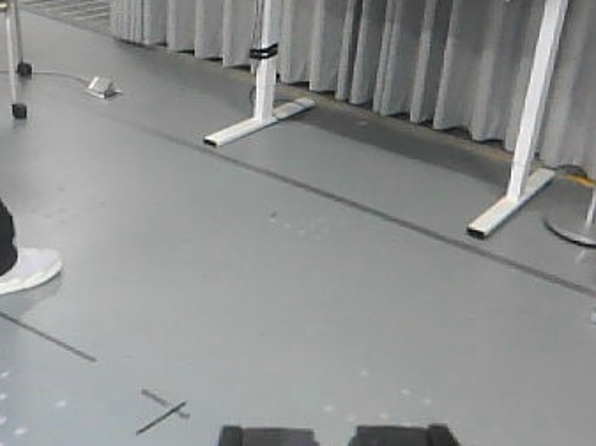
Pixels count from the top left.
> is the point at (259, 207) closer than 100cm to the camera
no
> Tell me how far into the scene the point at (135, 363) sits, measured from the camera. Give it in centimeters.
192
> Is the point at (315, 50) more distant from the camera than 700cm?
no
